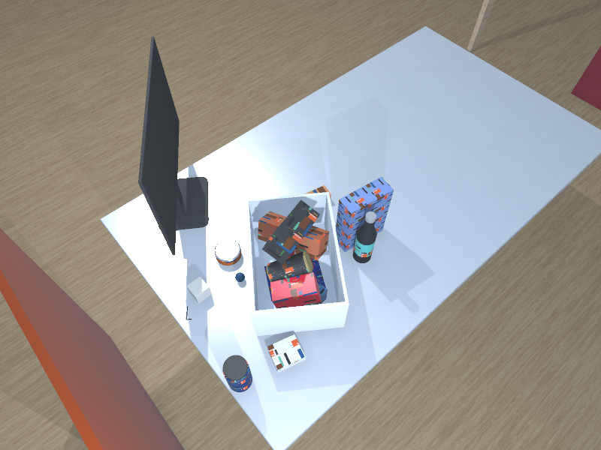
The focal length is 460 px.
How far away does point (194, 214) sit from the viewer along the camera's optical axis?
5.190 ft

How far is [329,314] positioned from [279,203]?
0.387 metres

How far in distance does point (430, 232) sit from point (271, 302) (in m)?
0.588

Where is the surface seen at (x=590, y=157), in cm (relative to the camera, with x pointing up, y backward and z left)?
(25.8, -174.1, -110.1)

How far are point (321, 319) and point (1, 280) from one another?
30.84 inches

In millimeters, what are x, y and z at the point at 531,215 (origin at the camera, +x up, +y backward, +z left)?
(33, -1594, -802)

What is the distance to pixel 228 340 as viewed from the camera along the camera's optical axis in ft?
4.429

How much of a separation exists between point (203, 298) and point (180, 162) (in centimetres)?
150.3

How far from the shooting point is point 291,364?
129.6cm

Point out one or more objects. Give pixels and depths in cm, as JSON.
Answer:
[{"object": "monitor", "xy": [165, 162], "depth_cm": 135.9}, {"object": "can", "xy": [290, 267], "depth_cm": 130.0}, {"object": "cube", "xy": [199, 289], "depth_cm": 138.3}]

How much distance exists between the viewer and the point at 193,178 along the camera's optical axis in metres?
1.671

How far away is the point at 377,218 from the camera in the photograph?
145.9 cm

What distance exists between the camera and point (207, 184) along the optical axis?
1.657 meters

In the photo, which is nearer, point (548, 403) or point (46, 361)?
point (46, 361)

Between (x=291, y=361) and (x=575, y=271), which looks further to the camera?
(x=575, y=271)

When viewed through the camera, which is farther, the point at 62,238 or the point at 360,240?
the point at 62,238

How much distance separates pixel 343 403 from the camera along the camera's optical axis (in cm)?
198.0

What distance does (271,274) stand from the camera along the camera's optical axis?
1.313 metres
